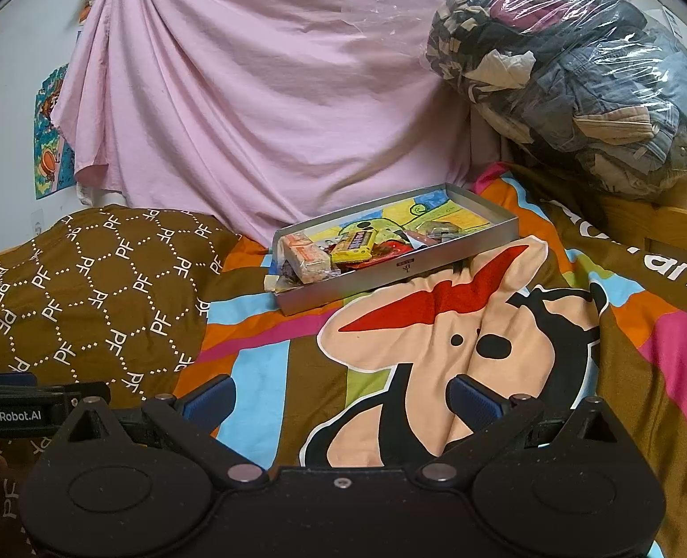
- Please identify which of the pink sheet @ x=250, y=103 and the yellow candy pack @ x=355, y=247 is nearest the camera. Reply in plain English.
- For the pink sheet @ x=250, y=103 versus the yellow candy pack @ x=355, y=247, closer to the camera is the yellow candy pack.
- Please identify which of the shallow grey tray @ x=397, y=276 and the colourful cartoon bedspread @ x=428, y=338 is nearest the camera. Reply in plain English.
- For the shallow grey tray @ x=397, y=276 versus the colourful cartoon bedspread @ x=428, y=338, closer to the camera is the colourful cartoon bedspread.
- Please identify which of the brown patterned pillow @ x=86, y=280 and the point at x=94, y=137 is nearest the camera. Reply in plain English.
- For the brown patterned pillow @ x=86, y=280 versus the point at x=94, y=137, closer to the camera is the brown patterned pillow @ x=86, y=280.
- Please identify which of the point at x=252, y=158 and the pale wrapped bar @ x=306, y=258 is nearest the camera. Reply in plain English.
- For the point at x=252, y=158 versus the pale wrapped bar @ x=306, y=258, closer to the camera is the pale wrapped bar @ x=306, y=258.
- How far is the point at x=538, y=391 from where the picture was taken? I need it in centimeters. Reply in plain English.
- The point at x=538, y=391 sits 21.6 cm from the camera.
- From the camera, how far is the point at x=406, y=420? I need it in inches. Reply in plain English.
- Measured from the camera, the point at x=406, y=420 is 10.6 in away.
